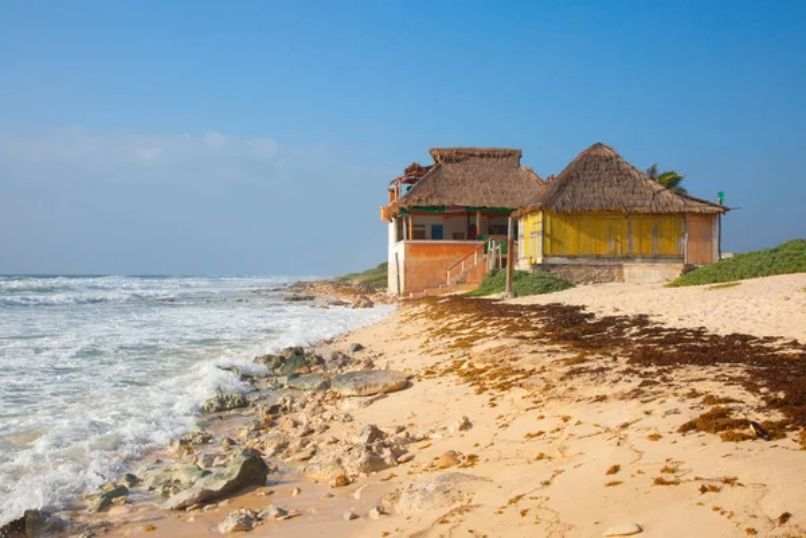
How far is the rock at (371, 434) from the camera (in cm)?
686.5
